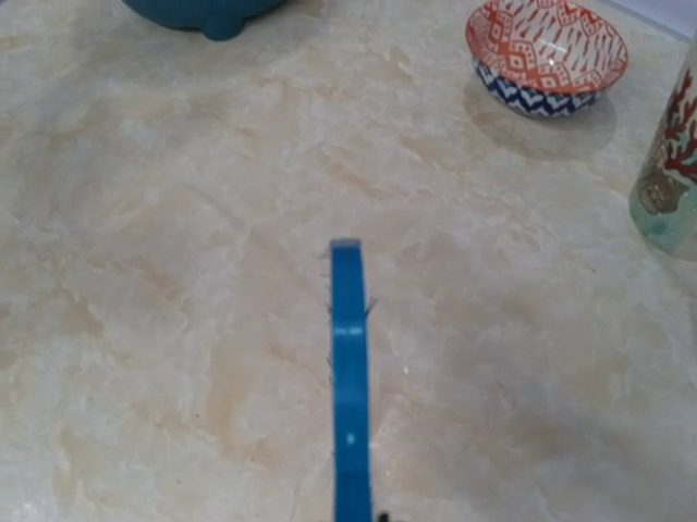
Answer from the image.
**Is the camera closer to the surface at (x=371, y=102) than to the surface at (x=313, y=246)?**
No.

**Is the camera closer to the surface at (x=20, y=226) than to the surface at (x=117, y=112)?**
Yes.

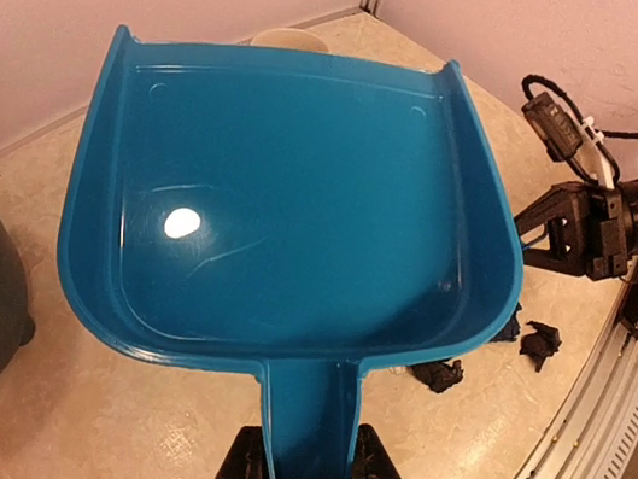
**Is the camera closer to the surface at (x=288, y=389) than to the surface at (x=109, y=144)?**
Yes.

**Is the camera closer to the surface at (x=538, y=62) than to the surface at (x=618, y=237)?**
No.

